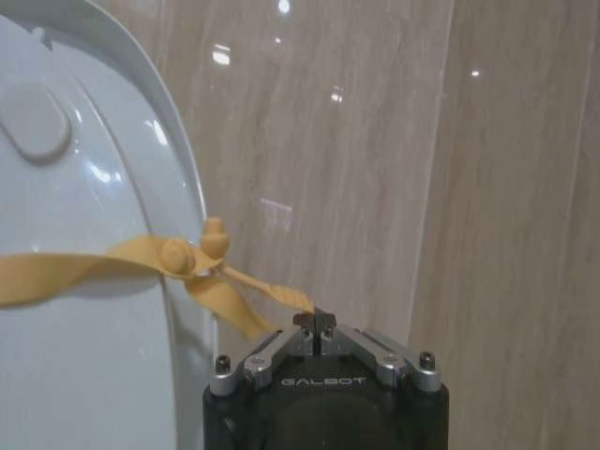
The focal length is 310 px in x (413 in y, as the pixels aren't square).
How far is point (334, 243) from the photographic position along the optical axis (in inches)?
19.68

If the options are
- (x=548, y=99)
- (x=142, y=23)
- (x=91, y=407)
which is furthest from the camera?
(x=142, y=23)

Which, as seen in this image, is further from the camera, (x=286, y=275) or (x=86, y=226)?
(x=286, y=275)

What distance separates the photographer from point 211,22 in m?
0.489

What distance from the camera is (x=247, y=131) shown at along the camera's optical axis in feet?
1.604

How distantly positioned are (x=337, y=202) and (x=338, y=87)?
0.150 metres

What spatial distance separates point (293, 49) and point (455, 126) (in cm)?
30.4

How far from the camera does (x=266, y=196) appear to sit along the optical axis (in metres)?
0.488

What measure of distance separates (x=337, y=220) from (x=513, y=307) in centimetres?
25.7

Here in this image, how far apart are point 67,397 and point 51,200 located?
74 millimetres

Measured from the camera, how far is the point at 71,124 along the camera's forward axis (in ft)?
0.548

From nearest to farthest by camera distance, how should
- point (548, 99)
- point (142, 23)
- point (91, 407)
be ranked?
point (91, 407) < point (548, 99) < point (142, 23)

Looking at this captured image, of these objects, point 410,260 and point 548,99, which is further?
point 410,260

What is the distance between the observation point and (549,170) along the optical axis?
1.164 ft

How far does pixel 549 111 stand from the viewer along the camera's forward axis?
36.5 cm

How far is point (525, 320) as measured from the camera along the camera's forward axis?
0.360m

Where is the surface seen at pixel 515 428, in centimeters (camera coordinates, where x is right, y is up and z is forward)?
(25.3, -17.6, 35.3)

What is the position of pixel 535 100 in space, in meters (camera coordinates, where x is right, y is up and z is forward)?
(0.304, 0.127, 0.387)

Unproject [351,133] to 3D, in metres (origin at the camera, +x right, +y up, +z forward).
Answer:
(0.084, 0.125, 0.517)

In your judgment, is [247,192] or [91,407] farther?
[247,192]

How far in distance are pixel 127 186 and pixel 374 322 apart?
0.420m

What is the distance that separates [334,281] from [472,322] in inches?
8.28

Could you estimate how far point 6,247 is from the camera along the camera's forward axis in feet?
0.475
